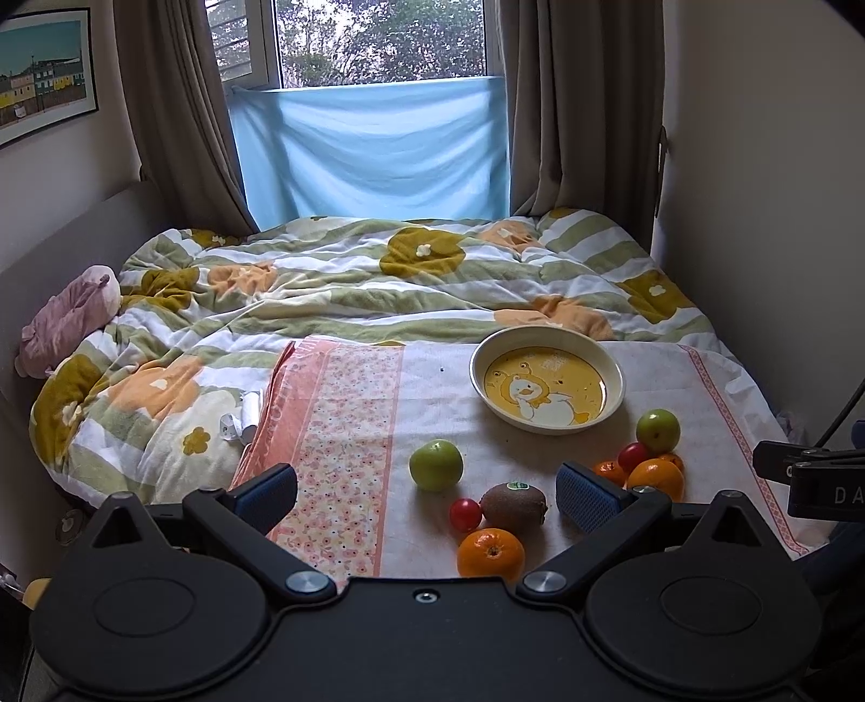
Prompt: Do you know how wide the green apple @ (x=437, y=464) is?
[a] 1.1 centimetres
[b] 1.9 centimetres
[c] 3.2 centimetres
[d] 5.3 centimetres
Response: d

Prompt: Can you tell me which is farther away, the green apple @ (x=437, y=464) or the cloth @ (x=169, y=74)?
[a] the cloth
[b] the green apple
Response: a

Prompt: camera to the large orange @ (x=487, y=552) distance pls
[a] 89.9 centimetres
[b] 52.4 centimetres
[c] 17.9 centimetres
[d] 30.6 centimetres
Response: d

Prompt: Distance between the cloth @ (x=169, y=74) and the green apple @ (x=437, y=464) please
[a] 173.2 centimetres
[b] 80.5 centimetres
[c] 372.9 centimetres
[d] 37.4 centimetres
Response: a

